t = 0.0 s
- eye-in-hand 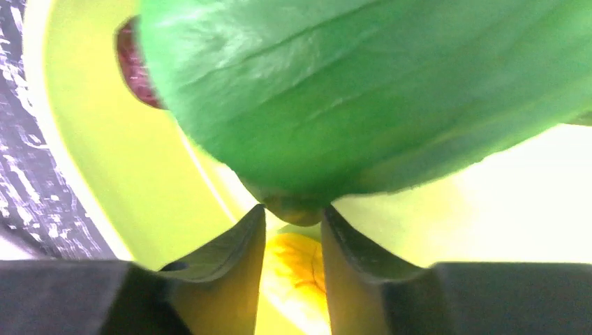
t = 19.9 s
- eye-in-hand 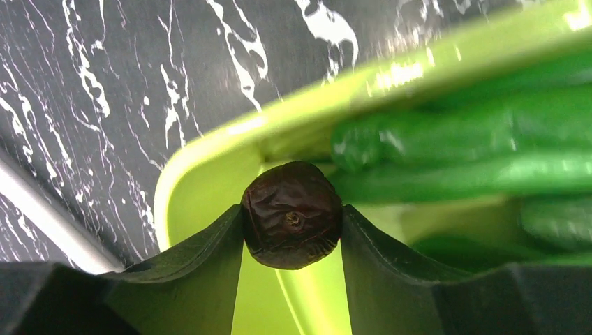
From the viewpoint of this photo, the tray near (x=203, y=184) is 5.9 in away.
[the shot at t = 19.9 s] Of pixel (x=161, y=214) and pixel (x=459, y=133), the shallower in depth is pixel (x=459, y=133).
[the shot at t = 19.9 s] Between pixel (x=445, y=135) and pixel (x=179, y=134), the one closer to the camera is pixel (x=445, y=135).
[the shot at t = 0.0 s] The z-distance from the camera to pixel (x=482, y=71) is 2.6 in.
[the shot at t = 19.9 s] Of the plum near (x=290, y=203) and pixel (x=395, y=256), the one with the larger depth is the plum near (x=290, y=203).
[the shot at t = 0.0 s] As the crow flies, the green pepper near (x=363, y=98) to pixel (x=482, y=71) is 1.1 in.
